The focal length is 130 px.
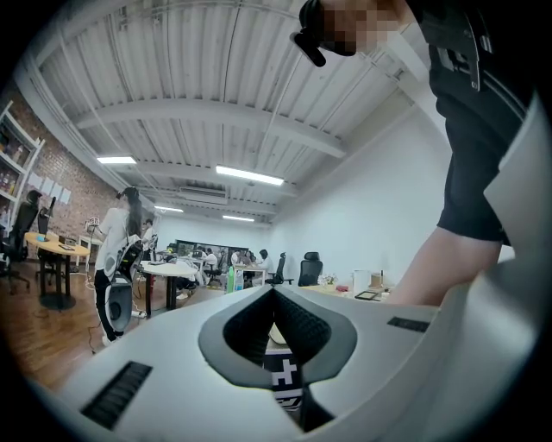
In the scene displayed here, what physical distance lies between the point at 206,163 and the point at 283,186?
6.502ft

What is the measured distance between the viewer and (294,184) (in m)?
3.50

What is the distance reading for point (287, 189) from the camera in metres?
3.40

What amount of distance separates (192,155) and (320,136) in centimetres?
256.5

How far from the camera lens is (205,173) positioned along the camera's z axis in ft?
9.16

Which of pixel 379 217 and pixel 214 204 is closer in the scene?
pixel 379 217

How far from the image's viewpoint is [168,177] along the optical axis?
9.893 feet

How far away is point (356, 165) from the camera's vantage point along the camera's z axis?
178.9 centimetres

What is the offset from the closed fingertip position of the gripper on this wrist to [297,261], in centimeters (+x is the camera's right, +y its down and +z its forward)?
(59.2, 105.8, 312.7)

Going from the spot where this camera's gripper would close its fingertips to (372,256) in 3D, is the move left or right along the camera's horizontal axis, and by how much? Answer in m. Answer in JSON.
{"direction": "right", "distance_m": 1.278}

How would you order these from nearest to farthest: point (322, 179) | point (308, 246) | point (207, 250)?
1. point (322, 179)
2. point (308, 246)
3. point (207, 250)

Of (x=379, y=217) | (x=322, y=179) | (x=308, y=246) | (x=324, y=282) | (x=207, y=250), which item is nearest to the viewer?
(x=324, y=282)

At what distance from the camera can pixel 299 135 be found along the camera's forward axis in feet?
5.36

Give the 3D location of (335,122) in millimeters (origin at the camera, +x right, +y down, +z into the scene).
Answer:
(941, -1481, 1622)

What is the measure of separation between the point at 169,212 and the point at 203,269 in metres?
2.64

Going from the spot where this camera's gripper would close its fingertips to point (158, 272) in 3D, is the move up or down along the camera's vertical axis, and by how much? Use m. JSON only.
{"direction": "down", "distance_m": 0.619}

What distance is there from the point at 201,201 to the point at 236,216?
138.4 centimetres

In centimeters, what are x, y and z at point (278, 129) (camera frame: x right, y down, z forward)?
(5.7, -119.6, 154.1)

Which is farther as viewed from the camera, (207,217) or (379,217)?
(207,217)

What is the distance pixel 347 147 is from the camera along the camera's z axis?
1.84m

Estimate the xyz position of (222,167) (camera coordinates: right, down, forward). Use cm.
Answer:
(-82.8, -81.9, 195.6)

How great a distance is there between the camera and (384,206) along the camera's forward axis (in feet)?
4.42

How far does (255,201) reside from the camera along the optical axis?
15.641 ft

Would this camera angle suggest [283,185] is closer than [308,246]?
No

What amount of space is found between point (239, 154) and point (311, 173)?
1667mm

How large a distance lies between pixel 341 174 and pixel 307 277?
1.99 metres

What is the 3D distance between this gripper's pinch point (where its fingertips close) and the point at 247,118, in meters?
1.90
